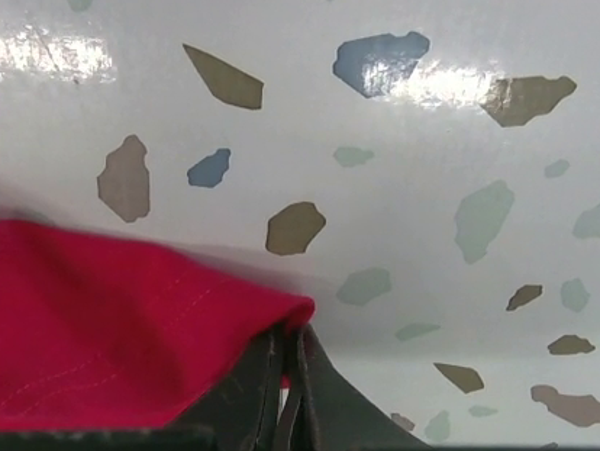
Estimate how far from the lens point (x=154, y=74) is. Give it in centimetres. No need to be exact.
12 cm
Estimate the distance between the camera and point (x=476, y=158). Give it in centimetres. No need to be exact.
13 cm
Depth reading at point (x=157, y=163) in centimetres? No need to be exact.
13 cm
